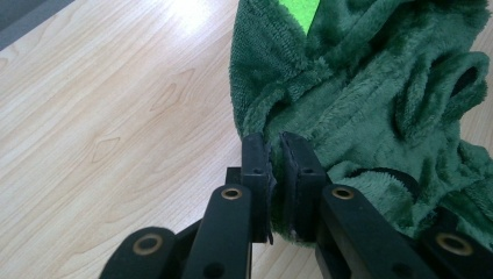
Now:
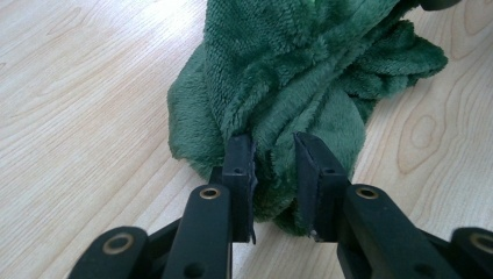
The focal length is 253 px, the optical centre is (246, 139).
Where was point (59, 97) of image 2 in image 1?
[172, 175]
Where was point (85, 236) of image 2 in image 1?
out of view
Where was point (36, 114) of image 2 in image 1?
[155, 191]
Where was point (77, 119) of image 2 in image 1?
[190, 198]
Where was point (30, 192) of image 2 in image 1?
hidden
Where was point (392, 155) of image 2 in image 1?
hidden
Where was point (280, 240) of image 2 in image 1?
out of view
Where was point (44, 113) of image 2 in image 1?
[161, 190]
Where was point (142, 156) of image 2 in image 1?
hidden
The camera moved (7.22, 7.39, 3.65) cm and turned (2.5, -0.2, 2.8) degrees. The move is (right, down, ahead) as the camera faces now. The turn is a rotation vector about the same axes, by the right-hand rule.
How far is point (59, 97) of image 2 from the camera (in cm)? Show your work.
In image 1: (172, 175)
Lens distortion: small
Without the rotation = (172, 175) rotated by (-2.5, 0.2, -2.8) degrees = (175, 190)
Parallax in x = 175 - 59 = 116 px
Pixels from centre = 175 - 246 = -71 px
Depth = (focal length · move right - pixels from centre · move ahead) / parallax = (253 · 7.22 - (-71) · 3.65) / 116 = (1826.66 - (-259.15)) / 116 = 2085.81 / 116 = 18.0 cm
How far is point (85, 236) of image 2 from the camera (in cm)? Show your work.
In image 1: out of view, so can't triangulate
Depth by eye ≈ 13.8 cm
